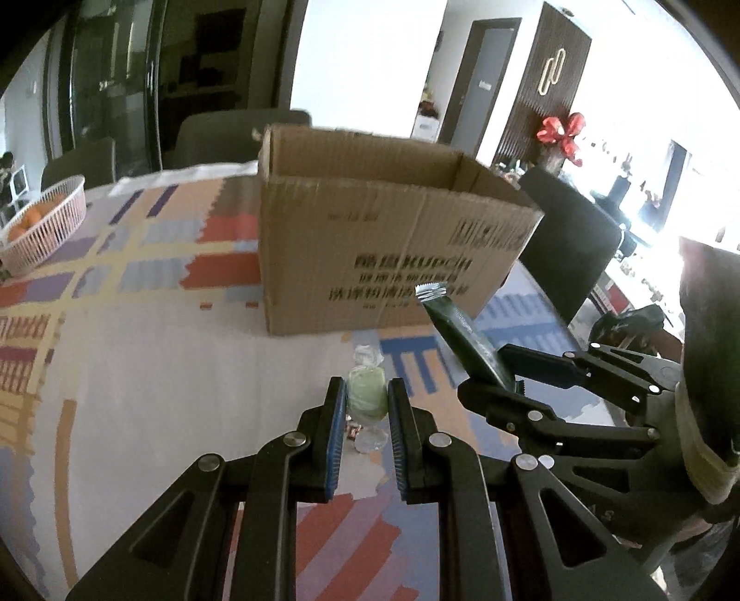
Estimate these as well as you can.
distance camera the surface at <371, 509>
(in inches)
6.5 inches
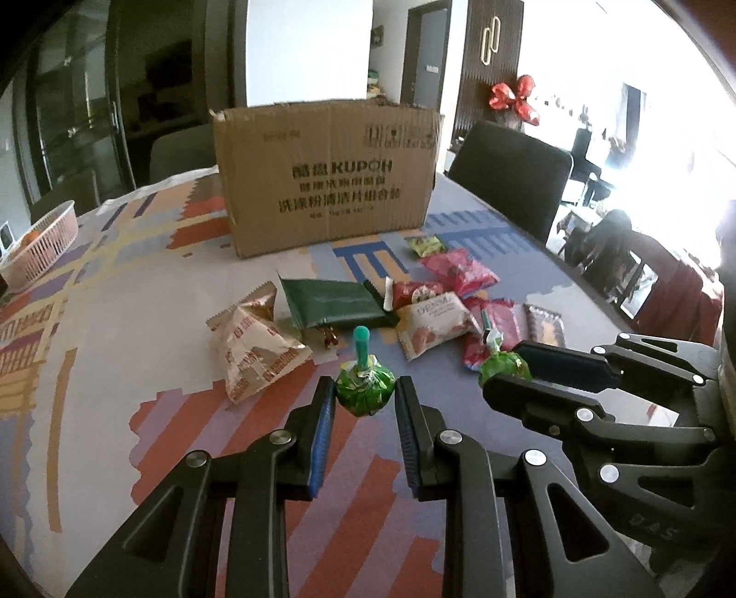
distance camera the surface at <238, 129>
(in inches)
7.1 inches
